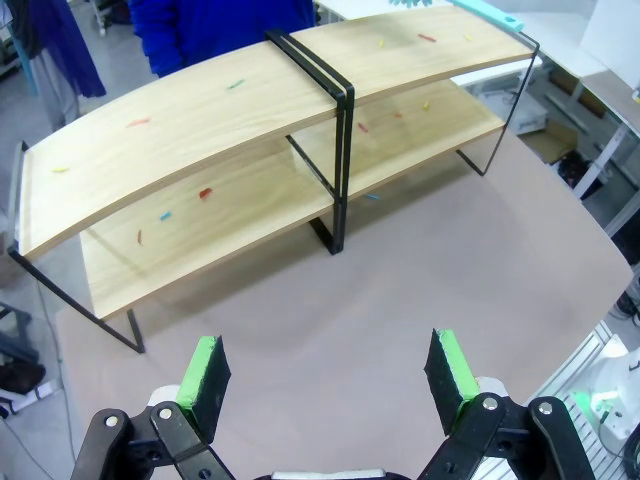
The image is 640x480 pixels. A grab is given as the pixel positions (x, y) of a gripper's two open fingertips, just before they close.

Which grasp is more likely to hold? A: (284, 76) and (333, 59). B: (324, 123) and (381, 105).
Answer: A

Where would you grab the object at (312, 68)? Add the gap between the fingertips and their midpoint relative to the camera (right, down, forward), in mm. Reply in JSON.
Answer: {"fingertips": [[282, 73], [333, 59]], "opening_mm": 72, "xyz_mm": [-15, -229, 426]}

